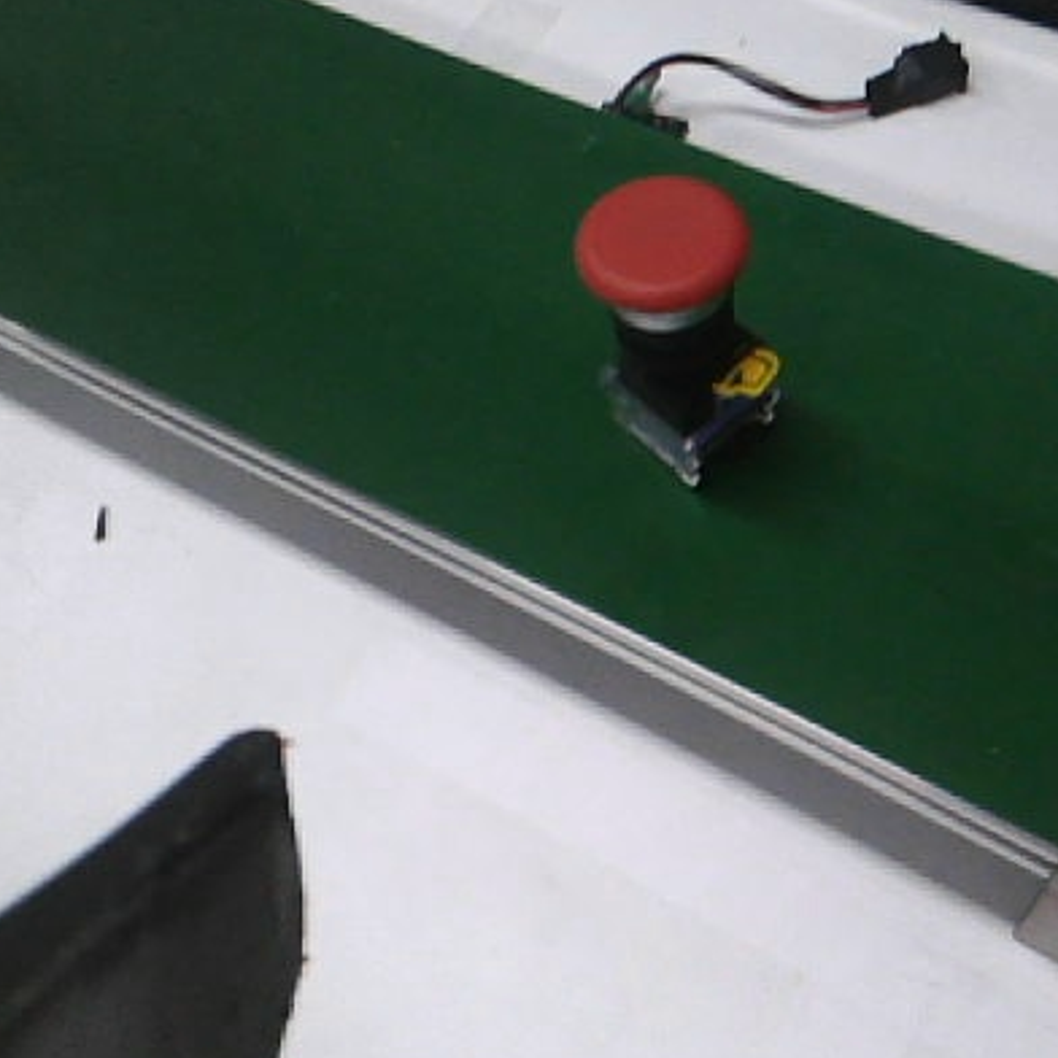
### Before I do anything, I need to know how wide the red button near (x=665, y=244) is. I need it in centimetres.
about 3.8 cm

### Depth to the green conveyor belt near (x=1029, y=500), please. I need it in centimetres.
about 33.2 cm

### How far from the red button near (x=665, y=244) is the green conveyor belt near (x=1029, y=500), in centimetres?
about 11.5 cm

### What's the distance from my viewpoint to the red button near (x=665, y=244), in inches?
about 11.4 in

